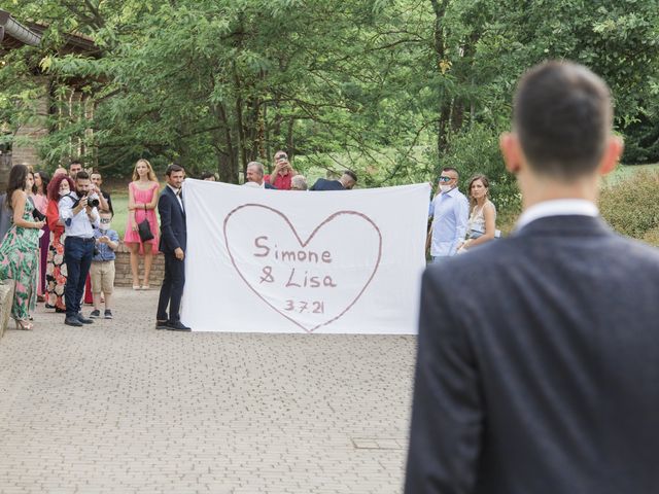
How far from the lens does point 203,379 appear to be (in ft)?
36.7

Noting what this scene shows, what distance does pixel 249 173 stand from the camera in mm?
15766

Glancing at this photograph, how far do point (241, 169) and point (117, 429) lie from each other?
18.4 m

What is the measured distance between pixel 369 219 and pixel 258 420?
16.7 ft

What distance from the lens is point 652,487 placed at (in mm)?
2512

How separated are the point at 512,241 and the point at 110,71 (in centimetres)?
1889

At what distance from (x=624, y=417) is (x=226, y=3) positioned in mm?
18288

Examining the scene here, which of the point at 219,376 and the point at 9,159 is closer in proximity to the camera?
the point at 219,376

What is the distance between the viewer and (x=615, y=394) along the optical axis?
2455 mm

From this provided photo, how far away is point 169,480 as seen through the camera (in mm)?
7398

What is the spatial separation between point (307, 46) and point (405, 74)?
186 cm

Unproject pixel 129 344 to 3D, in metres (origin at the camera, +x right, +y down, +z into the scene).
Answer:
(-2.13, 1.04, 13.52)

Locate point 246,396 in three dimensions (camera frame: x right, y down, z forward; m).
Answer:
(-0.68, 1.22, 10.35)

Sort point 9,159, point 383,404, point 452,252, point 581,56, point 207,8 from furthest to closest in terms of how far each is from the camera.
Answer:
point 9,159, point 207,8, point 581,56, point 452,252, point 383,404

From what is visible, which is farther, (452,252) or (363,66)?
(363,66)

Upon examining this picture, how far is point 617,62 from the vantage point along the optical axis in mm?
17641

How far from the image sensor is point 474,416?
8.16ft

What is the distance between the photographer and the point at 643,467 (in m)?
2.50

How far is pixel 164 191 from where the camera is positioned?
1462cm

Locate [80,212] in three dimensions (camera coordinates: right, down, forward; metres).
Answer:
(-2.89, -0.40, 14.76)

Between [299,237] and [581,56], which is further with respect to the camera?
[581,56]

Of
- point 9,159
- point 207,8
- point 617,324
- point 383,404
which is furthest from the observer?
point 9,159

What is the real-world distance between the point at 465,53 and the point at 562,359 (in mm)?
19787
